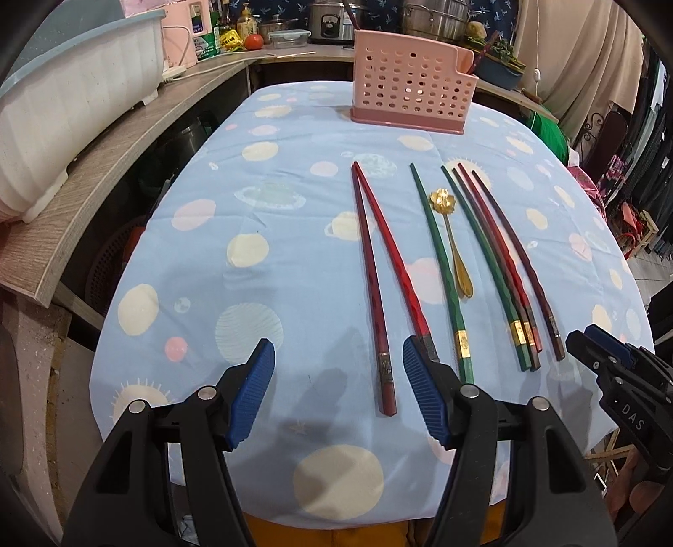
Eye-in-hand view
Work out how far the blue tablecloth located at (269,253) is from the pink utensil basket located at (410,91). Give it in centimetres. 29.9 cm
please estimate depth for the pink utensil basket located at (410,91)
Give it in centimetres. That's 28.7 cm.
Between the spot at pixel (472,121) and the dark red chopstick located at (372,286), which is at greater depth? The more distant is the spot at pixel (472,121).
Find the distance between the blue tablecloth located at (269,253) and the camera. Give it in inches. 7.8 in from the camera.
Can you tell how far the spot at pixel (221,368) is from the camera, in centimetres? Its depth is about 14.7 cm.
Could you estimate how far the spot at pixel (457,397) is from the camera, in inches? It's 2.8 in away.
